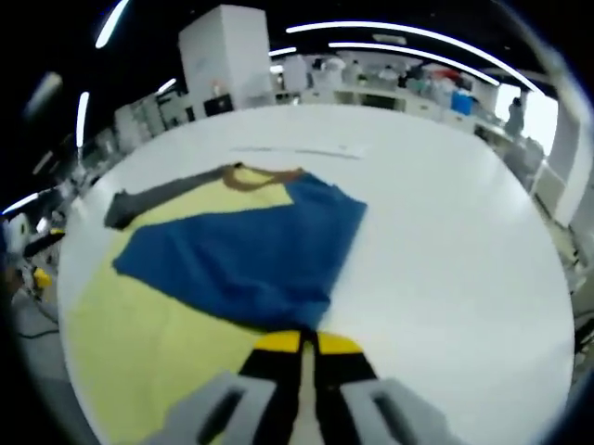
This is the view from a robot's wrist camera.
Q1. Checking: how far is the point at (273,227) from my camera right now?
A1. 7.6 inches.

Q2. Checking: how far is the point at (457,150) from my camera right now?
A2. 13.2 inches.

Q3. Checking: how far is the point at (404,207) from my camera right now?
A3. 8.1 inches.

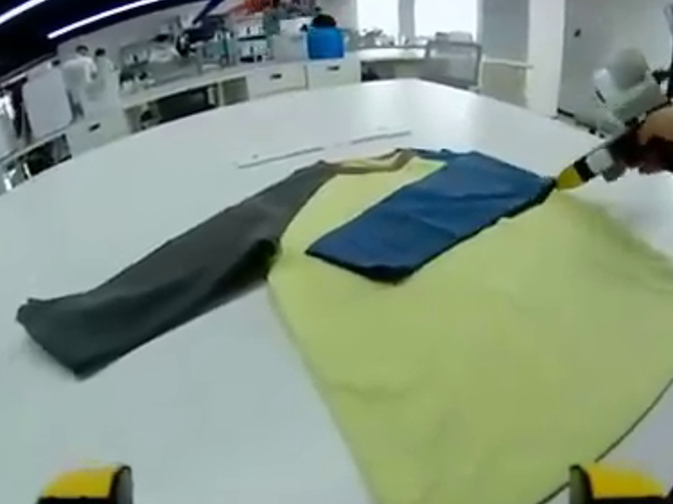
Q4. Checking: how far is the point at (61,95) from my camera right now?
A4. 67.6 inches.

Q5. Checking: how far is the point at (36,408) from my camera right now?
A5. 7.7 inches.

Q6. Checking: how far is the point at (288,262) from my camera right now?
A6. 12.3 inches.

